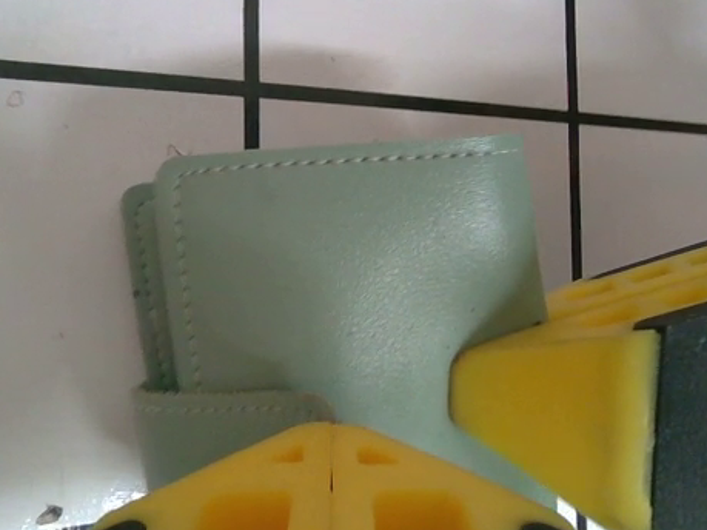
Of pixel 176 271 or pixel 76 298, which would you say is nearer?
pixel 176 271

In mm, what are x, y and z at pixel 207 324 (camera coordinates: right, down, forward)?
(-26, 11, 109)

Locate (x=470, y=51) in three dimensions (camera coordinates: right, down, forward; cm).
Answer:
(3.3, -6.0, 16.9)

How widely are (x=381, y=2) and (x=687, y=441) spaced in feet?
0.402

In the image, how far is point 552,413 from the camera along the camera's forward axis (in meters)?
0.105

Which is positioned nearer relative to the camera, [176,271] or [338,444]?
[338,444]

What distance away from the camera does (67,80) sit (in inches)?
5.00

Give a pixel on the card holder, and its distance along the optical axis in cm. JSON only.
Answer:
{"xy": [342, 299], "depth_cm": 10.9}

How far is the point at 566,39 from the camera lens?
183 mm

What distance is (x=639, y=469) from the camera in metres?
0.096

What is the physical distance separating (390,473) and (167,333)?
0.223 feet

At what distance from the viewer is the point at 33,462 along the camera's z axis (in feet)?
0.416

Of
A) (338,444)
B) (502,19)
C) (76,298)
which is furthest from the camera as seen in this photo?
(502,19)

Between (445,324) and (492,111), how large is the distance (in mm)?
82

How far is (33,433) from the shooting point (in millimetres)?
127

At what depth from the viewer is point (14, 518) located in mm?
126

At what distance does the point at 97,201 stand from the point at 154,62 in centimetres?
3.4

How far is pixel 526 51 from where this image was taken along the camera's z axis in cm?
17.7
